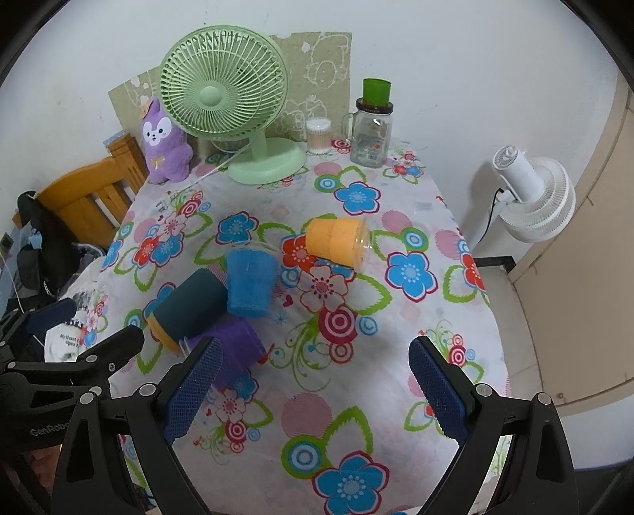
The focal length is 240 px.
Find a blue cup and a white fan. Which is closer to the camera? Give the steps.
Blue cup: pixel (252, 269), depth: about 28.1 cm
White fan: pixel (520, 210), depth: about 49.3 cm
Depths: 28.1 < 49.3
Closer to the camera: blue cup
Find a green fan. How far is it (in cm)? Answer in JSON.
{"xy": [223, 88], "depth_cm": 25.3}
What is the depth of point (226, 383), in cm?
23.0
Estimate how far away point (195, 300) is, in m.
0.277
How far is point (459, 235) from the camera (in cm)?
37.5
